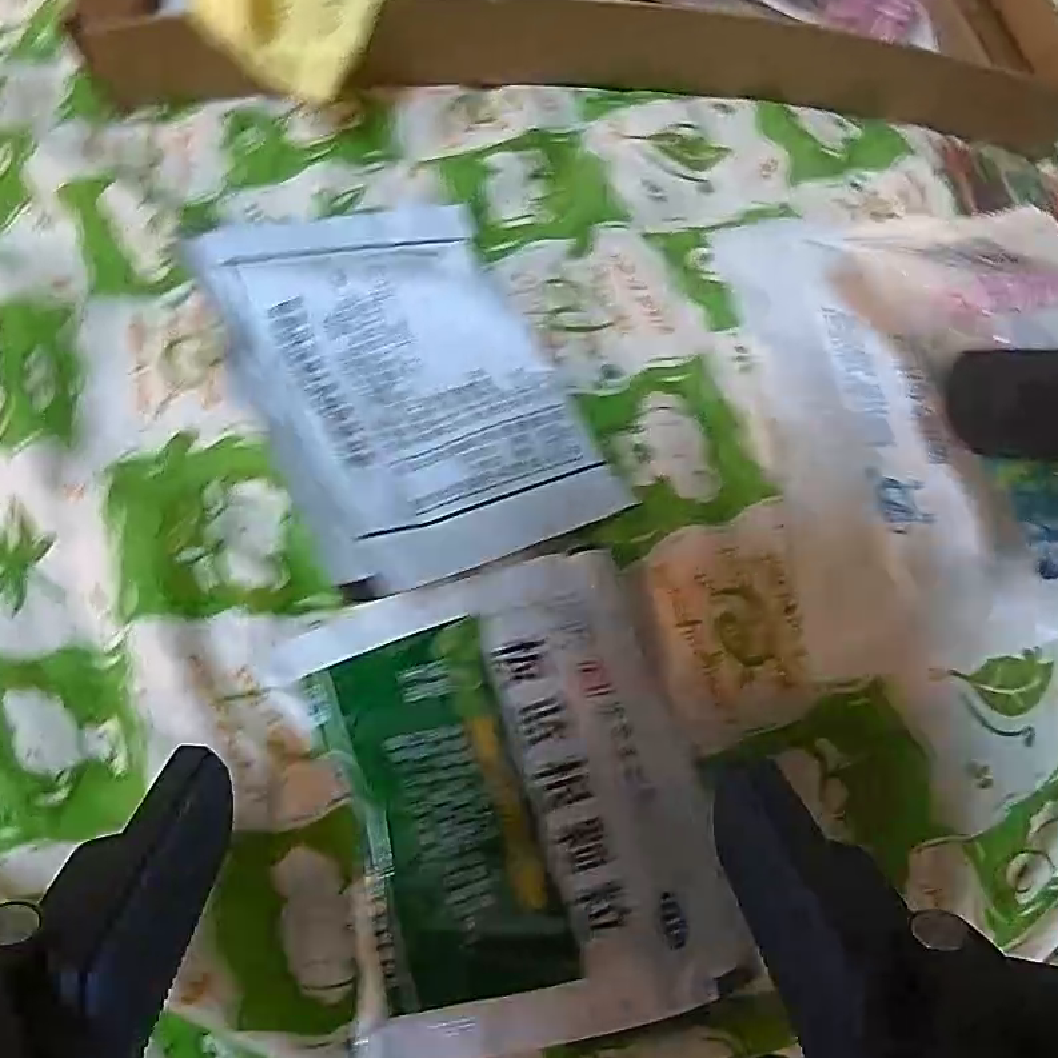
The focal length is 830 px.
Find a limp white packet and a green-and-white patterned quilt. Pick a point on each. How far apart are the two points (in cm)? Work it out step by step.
Limp white packet: pixel (543, 893), depth ≈ 12.4 cm
Green-and-white patterned quilt: pixel (31, 567), depth ≈ 14.2 cm
Offset across the image ≈ 10.9 cm
Depth offset = 14.2 − 12.4 = 1.8 cm
Total distance = √(offset across the image² + depth offset²) = √(10.9² + 1.8²) = 11.0 cm
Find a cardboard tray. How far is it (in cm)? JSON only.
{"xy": [1010, 74], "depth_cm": 16.5}
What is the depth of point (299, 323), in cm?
14.8
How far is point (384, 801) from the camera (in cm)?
13.0
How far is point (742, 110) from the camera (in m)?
0.193
